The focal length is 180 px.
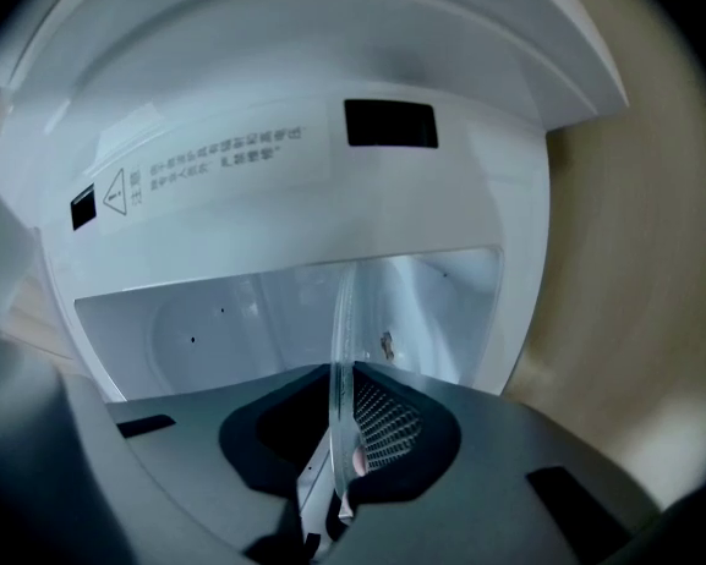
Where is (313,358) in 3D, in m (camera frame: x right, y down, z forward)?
(-0.074, 0.147, 0.336)

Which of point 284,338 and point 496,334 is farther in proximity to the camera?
point 284,338

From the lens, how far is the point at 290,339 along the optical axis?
0.32 metres

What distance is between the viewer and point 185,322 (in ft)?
0.46

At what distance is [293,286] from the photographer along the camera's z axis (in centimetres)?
28.3

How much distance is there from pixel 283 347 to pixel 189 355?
0.20 m

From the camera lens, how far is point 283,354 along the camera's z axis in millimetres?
326

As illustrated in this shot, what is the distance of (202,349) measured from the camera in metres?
0.16

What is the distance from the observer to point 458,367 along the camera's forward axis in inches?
3.34

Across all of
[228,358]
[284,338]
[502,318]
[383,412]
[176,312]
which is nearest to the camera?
[502,318]

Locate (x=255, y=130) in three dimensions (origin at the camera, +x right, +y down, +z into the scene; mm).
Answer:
(-20, -31, 28)

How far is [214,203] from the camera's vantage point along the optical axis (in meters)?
0.03

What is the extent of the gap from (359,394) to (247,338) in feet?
0.70

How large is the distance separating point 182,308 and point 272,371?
200 millimetres

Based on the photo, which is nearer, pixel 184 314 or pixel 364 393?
pixel 364 393

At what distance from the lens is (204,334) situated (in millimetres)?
164

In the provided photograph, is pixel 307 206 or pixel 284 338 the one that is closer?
pixel 307 206

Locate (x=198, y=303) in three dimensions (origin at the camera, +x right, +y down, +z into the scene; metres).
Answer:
(-0.163, 0.025, 0.161)

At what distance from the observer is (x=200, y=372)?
0.481ft

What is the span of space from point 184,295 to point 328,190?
0.20 meters

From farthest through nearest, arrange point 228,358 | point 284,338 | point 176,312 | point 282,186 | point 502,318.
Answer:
1. point 284,338
2. point 228,358
3. point 176,312
4. point 502,318
5. point 282,186

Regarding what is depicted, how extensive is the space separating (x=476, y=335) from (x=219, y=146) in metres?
0.10
